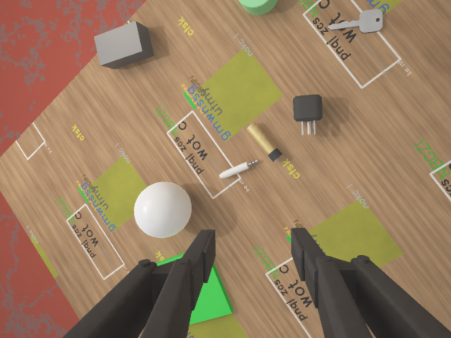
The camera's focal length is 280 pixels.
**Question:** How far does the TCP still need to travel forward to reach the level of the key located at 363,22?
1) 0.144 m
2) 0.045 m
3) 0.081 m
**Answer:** 1

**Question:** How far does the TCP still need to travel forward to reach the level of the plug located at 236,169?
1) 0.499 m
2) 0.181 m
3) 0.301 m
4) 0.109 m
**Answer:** 2

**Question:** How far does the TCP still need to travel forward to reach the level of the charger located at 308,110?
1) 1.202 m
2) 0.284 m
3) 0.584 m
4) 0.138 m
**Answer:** 4

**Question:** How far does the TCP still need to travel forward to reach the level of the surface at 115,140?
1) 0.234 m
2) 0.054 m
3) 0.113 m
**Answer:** 1

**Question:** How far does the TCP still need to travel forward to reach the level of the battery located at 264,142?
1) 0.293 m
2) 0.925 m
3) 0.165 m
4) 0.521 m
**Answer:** 3

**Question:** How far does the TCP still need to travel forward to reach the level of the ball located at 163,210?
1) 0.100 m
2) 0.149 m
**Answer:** 2

